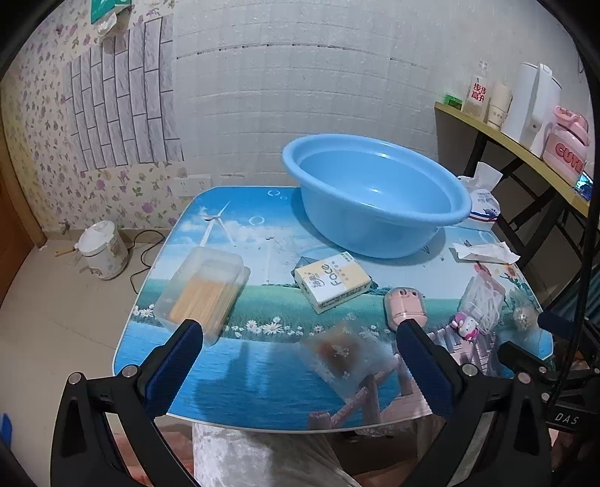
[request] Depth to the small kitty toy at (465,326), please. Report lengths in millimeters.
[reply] Depth: 186 millimeters.
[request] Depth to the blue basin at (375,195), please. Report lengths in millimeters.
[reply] Depth: 373 millimeters.
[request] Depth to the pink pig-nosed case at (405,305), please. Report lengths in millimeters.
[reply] Depth: 193 millimeters.
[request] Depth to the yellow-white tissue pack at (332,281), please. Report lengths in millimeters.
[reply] Depth: 216 millimeters.
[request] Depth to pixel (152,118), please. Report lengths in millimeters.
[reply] Depth: 604 millimeters.
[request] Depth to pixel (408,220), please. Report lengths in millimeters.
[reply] Depth: 179 millimeters.
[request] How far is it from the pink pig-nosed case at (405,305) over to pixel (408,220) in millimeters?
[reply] My estimate is 78 millimeters.
